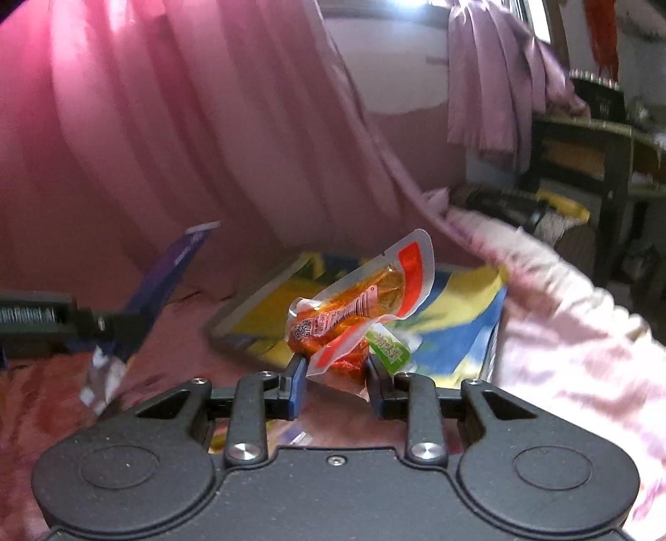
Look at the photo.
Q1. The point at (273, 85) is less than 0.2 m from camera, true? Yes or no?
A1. No.

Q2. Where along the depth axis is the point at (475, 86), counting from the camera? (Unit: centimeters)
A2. 59.1

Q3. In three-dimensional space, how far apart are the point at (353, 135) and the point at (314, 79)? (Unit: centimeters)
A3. 12.2

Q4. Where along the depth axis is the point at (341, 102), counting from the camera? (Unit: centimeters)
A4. 42.8

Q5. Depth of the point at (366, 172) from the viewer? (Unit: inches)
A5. 19.6

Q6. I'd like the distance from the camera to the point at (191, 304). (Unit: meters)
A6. 0.510

